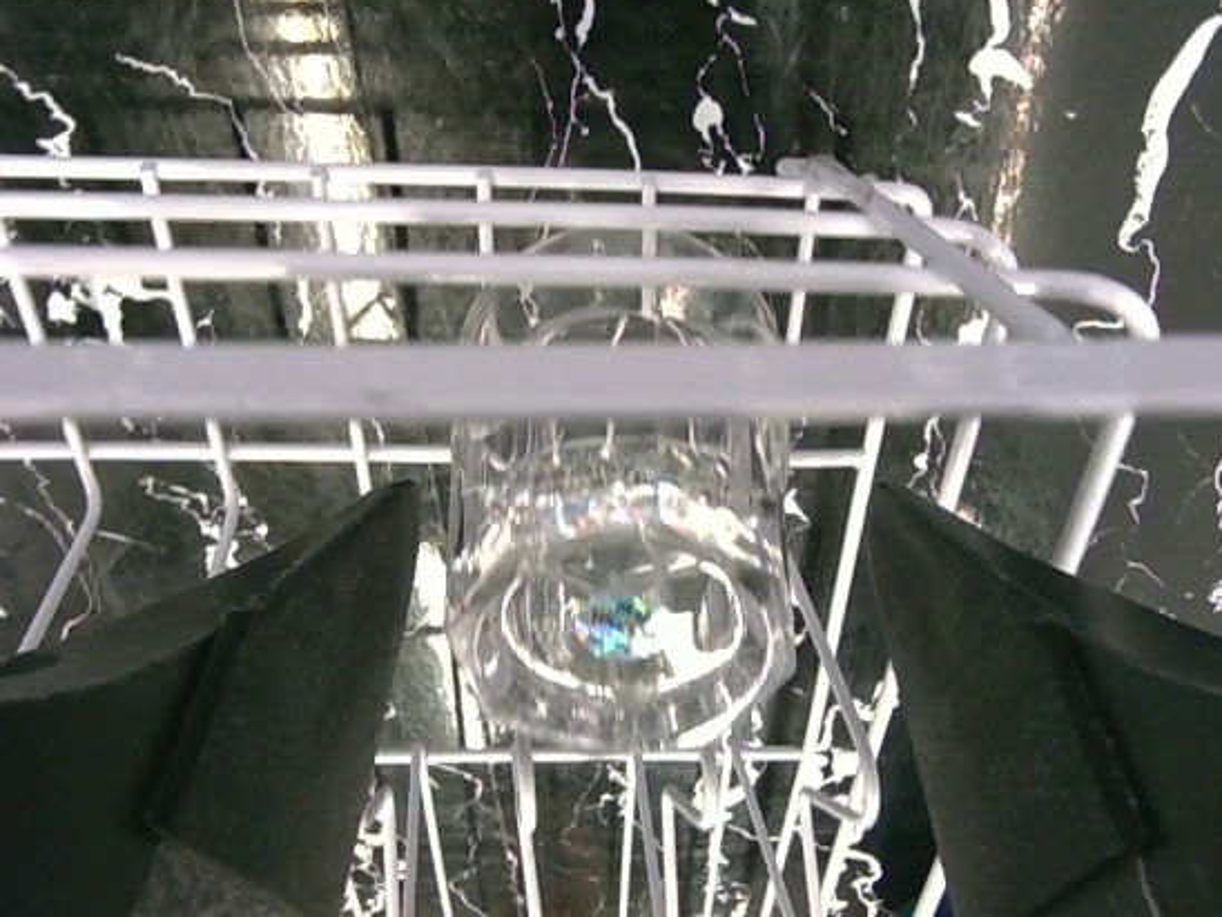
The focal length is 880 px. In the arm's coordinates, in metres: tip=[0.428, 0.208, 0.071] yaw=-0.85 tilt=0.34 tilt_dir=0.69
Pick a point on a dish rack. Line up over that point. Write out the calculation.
Dish rack: pixel (288, 204)
Spot straight below the gripper: (640, 504)
Error right in the image ≈ -0.054 m
Error up in the image ≈ 0.050 m
Image right, in the arm's axes = (cos(yaw), sin(yaw)) = (cos(-0.85), sin(-0.85)) = (0.660, -0.751)
Image up, in the arm's axes = (-sin(yaw), cos(yaw)) = (0.751, 0.660)
Move = error right · image right + error up · image up = -0.054 · (0.660, -0.751) + 0.050 · (0.751, 0.660) = (0.002, 0.074) m
Goal = tip + move = (0.428, 0.208) + (0.002, 0.074) = (0.430, 0.282) m
Distance to move = √(0.002² + 0.074²) = 0.074 m
Already lined up (within 0.02 m)? 0.074 ≥ 0.02, so no
